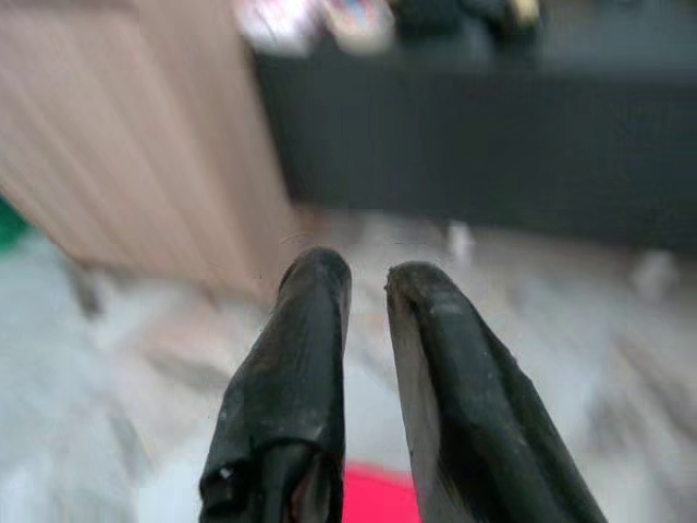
I wonder if pixel (62, 458) is further away from the camera than pixel (326, 332). Answer in JSON.
=> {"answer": true}
In this photo, does pixel (660, 361) lie less than 550mm from the point the shot was taken from? Answer in JSON.
=> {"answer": false}
Range to pixel (113, 236), in millimeters? Answer in JSON.
=> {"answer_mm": 953}
Work out which of pixel (308, 266) and pixel (235, 219) is closer to the camera. Answer in JSON.
=> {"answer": "pixel (308, 266)"}
Estimate the distance between the camera and pixel (388, 37). I need it in millimeters. Answer in JSON.
=> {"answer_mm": 678}
need distance pixel (326, 332) to pixel (113, 236)
I need it in millimeters. Answer in JSON.
=> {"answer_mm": 1019}
How far apart, point to point, are pixel (660, 361) and pixel (235, 219), in millimeters? Answer in JSON.
=> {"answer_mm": 891}
Work out how far pixel (308, 266) is from pixel (62, 458). I need it in millimeters. Answer in JSON.
=> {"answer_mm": 1059}
